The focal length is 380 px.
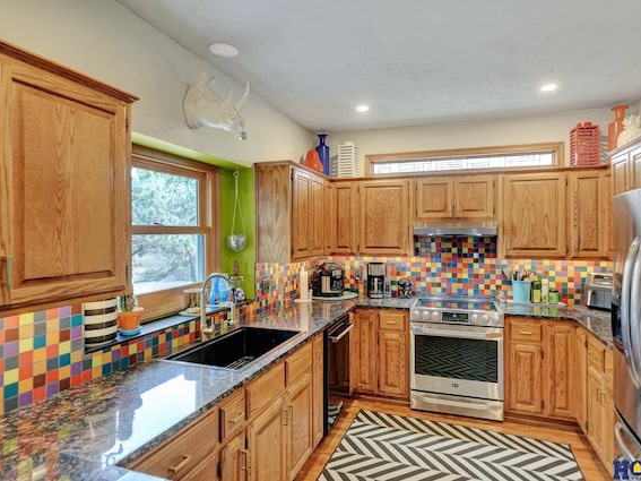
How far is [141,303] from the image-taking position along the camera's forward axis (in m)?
2.33

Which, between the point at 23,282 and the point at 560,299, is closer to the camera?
the point at 23,282

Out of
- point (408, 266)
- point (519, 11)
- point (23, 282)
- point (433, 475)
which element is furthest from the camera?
point (408, 266)

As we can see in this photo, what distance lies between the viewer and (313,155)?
3864mm

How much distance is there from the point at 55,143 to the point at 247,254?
191 cm

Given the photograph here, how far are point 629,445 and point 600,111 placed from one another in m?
2.81

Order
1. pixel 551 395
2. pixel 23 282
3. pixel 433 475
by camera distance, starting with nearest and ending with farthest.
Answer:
pixel 23 282 < pixel 433 475 < pixel 551 395

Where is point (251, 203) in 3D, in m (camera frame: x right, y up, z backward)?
(-0.56, 0.30, -3.13)

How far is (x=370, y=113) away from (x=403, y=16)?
157cm

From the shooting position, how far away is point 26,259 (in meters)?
1.17

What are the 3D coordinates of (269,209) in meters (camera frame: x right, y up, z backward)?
(-0.41, 0.25, -3.13)

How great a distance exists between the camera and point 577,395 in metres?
2.97

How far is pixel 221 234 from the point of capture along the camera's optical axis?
3072 millimetres

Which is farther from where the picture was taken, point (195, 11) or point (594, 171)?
point (594, 171)

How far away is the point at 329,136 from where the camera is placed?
4.25 meters

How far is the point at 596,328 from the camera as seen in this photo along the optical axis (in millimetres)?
2664

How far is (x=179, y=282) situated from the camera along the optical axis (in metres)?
2.68

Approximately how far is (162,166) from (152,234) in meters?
0.44

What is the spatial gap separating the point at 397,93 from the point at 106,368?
8.82ft

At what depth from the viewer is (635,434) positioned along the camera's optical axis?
5.63 ft

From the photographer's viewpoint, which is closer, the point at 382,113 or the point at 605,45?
the point at 605,45

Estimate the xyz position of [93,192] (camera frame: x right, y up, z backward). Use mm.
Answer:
(-815, 170, -1384)

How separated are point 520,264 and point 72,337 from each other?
3.61 metres
